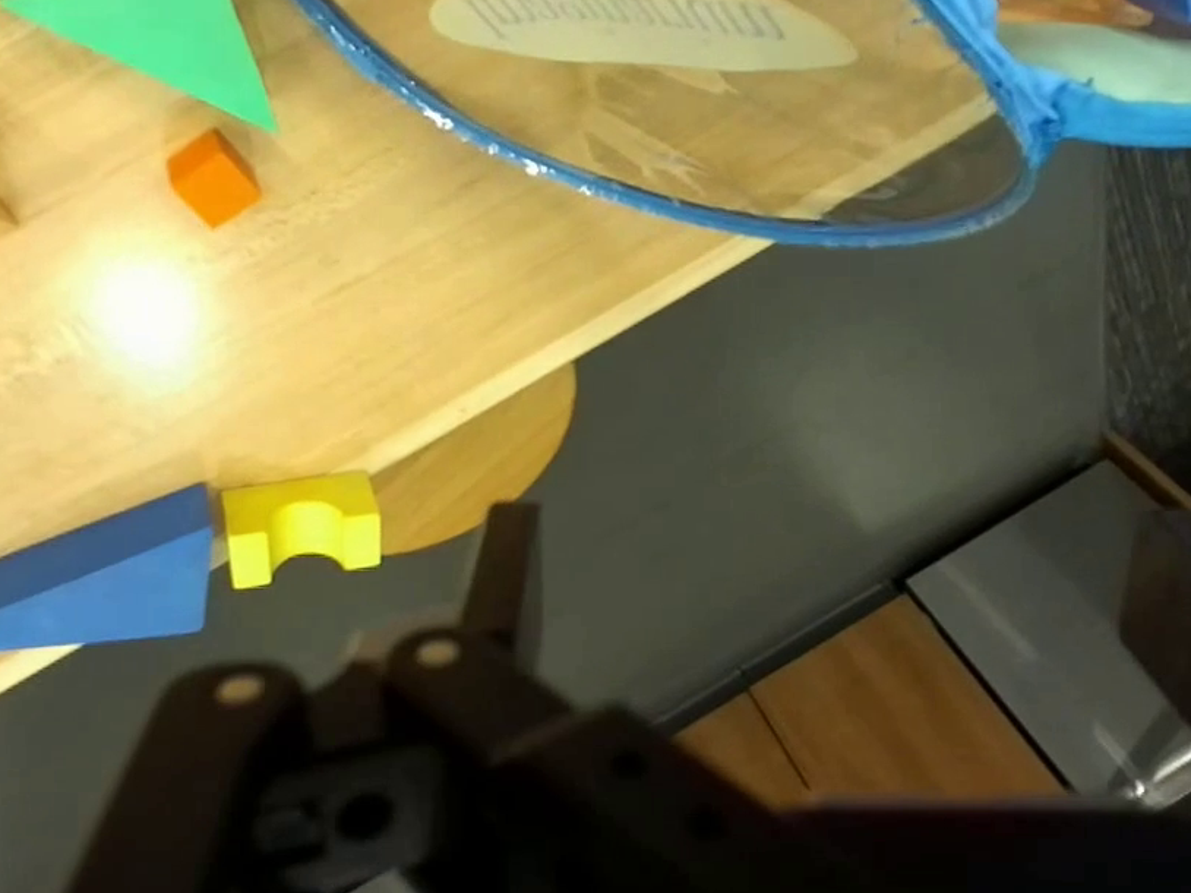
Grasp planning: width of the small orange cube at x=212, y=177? Roughly 3.0 centimetres.
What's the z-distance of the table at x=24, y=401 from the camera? Approximately 48.3 centimetres.
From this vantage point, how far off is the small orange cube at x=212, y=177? Roughly 43.6 centimetres from the viewpoint.
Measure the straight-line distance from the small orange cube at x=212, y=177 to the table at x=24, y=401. ~14.5 centimetres
